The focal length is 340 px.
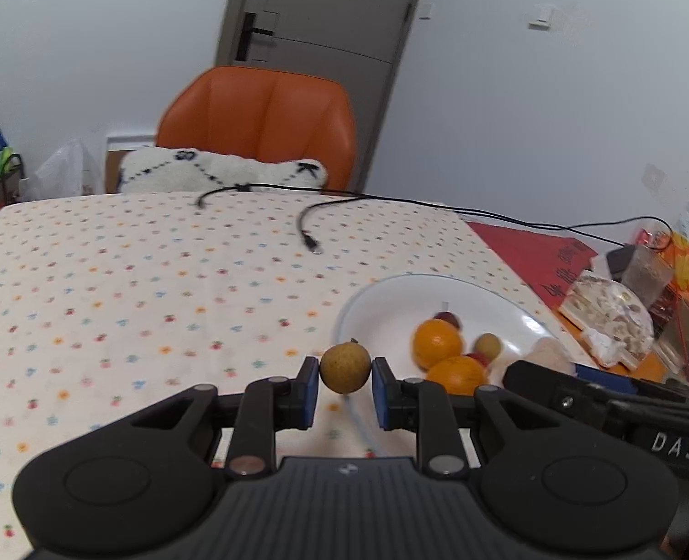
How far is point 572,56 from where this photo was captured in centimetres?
64.8

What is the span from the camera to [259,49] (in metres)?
1.216

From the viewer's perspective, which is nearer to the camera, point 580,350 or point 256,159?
point 580,350

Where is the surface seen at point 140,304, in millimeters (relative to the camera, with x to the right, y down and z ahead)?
(-156, 18, 226)

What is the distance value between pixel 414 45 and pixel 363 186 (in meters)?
0.831

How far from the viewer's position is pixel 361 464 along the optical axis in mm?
60

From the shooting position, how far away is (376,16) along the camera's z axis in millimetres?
1263

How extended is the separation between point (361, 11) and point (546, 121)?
1044mm

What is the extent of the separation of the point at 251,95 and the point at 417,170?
0.873 m

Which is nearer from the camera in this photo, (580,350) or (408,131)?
(580,350)

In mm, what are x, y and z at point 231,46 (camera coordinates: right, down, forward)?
(-489, -1012, 1160)

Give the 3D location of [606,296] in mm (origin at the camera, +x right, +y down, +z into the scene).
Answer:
(316, 19, 320)

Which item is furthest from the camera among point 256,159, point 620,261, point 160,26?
point 160,26

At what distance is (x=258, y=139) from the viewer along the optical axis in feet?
2.456

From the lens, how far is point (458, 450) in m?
0.065

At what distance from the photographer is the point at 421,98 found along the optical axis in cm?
132.6

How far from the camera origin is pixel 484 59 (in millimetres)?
965

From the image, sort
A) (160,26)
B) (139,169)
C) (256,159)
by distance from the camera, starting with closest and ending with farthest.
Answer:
(139,169) → (256,159) → (160,26)

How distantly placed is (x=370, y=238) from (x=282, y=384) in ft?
1.007

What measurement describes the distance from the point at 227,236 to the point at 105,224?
5.67 inches

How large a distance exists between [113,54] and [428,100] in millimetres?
1413

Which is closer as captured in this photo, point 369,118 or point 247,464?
point 247,464

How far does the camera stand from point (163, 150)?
630mm
